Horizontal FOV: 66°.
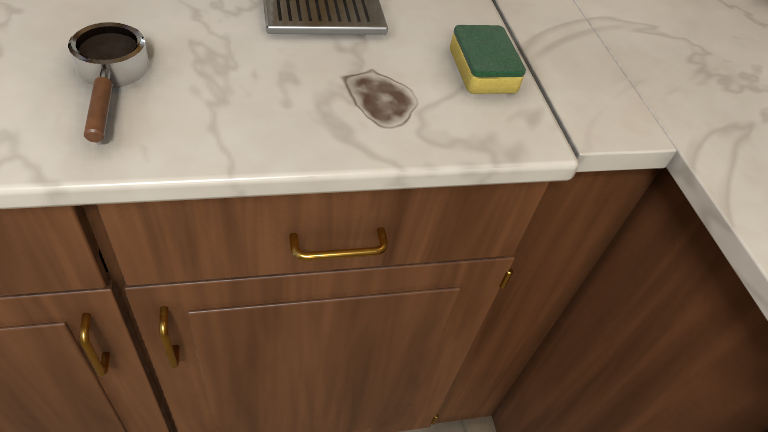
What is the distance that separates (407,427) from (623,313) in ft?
1.829

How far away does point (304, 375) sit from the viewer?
0.932 metres

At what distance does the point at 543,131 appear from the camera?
25.94 inches

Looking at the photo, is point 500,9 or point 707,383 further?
point 500,9

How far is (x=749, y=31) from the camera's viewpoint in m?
0.867

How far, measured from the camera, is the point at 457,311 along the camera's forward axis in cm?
87.0

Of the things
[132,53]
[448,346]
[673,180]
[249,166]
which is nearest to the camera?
[249,166]

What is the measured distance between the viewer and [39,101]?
589mm

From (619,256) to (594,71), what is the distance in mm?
274

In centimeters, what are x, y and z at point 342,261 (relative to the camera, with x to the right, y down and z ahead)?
(-5.0, 5.5, 71.8)

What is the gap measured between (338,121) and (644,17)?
51.6cm

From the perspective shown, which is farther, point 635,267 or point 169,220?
point 635,267

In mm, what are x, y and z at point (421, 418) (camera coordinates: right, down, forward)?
(76, 409, 1195)

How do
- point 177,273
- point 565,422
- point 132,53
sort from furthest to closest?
point 565,422 → point 177,273 → point 132,53

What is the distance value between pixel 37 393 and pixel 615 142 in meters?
0.827

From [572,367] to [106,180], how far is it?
0.794m

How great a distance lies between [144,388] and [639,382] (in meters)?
0.716

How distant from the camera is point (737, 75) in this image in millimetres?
785

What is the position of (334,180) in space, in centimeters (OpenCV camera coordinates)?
(-4.9, -3.5, 58.1)

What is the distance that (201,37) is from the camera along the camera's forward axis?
0.690 m

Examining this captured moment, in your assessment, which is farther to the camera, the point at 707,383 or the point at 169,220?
the point at 707,383

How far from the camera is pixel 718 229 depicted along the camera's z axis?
0.617m

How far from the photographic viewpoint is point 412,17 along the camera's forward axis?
0.775 metres
